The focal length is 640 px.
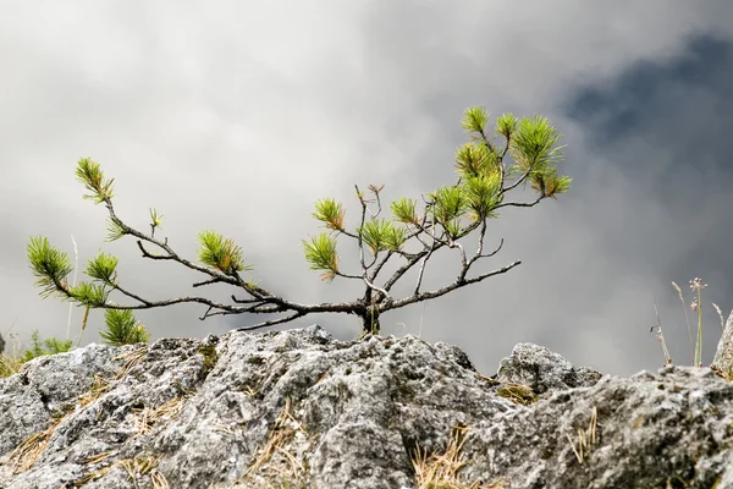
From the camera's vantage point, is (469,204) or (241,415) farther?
(469,204)

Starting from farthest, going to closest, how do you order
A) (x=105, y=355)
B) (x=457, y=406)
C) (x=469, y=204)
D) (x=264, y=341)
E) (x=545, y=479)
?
(x=469, y=204) → (x=105, y=355) → (x=264, y=341) → (x=457, y=406) → (x=545, y=479)

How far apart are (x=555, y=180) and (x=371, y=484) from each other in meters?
5.80

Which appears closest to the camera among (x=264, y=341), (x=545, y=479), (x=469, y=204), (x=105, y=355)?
(x=545, y=479)

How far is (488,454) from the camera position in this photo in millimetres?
2166

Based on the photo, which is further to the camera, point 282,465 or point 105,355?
point 105,355

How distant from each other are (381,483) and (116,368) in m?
2.22

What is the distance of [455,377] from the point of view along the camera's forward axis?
261 cm

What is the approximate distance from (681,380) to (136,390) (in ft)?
8.09

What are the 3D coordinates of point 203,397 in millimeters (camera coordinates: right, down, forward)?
(-717, 674, 2793)

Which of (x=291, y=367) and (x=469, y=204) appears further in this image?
(x=469, y=204)

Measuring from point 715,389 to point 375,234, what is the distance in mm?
4409

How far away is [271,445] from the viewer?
240 cm

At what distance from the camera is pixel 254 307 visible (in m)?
6.09

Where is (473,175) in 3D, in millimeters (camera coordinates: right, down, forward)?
(1207, -780, 7172)

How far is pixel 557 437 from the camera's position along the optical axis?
206cm

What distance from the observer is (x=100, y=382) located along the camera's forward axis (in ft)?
11.9

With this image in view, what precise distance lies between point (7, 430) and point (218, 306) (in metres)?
2.59

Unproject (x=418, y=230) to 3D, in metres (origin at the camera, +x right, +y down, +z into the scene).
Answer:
(0.54, -0.15, 6.65)

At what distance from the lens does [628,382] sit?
2.03 m

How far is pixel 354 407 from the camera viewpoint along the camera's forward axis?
7.47 feet

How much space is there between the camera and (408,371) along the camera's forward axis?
254 cm

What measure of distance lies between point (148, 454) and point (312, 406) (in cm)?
79
